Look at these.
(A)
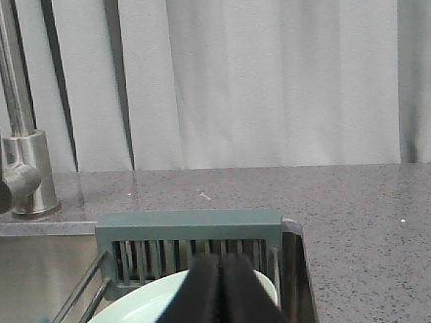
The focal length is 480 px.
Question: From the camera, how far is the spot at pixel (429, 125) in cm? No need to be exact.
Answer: 61 cm

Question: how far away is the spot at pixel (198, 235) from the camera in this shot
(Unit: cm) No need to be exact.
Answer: 49 cm

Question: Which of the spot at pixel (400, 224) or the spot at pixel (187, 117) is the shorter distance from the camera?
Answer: The spot at pixel (400, 224)

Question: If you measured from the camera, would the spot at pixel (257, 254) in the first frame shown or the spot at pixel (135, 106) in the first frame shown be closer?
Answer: The spot at pixel (257, 254) in the first frame shown

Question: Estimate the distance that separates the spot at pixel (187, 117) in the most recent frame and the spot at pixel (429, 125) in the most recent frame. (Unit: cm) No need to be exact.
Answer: 31 cm

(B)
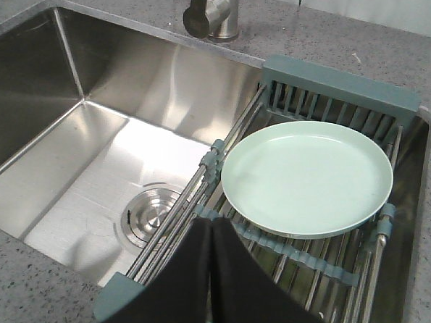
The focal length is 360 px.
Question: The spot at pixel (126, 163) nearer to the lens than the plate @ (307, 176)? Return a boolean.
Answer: False

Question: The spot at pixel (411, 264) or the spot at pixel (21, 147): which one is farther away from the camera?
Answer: The spot at pixel (21, 147)

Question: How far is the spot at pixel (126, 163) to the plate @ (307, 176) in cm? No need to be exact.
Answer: 33 cm

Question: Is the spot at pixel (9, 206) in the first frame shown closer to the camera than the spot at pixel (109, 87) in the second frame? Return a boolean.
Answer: True

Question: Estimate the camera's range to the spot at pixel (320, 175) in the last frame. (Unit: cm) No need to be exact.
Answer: 42 cm

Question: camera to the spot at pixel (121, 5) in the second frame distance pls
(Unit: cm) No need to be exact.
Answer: 57 cm

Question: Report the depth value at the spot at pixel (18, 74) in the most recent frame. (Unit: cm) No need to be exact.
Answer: 57 cm

